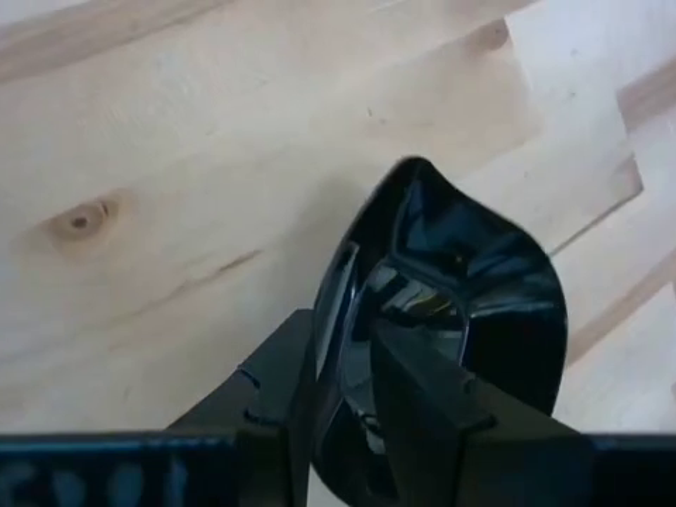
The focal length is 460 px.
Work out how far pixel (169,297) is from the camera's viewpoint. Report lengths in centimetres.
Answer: approximately 11.7cm
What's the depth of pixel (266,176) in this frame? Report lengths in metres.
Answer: approximately 0.128m
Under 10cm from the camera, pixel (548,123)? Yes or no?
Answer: no
